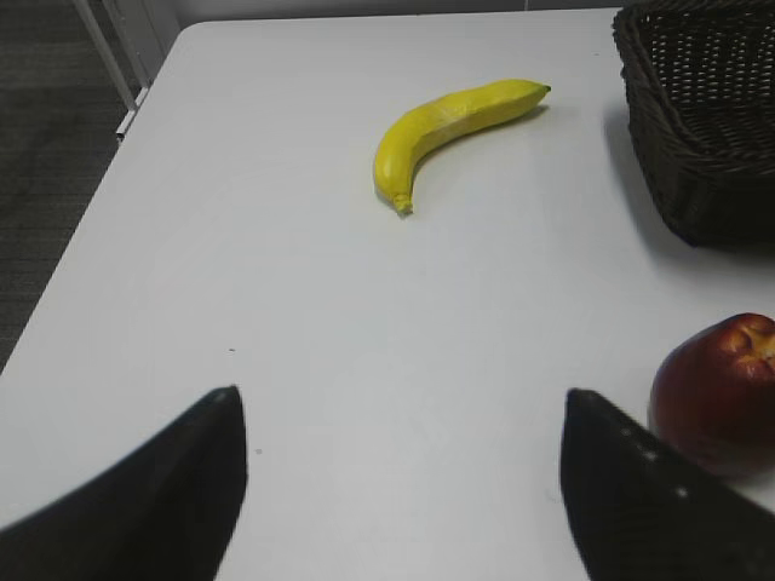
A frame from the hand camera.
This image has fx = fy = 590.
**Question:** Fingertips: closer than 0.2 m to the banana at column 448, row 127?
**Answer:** no

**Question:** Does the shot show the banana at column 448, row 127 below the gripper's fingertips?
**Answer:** no

